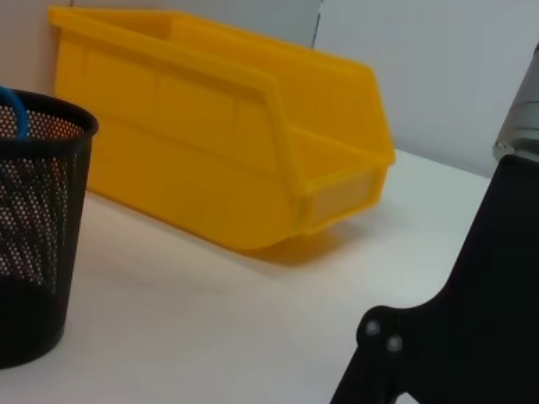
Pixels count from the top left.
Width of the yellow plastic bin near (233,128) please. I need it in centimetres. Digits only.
23.7
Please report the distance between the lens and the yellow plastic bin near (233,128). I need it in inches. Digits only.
20.3
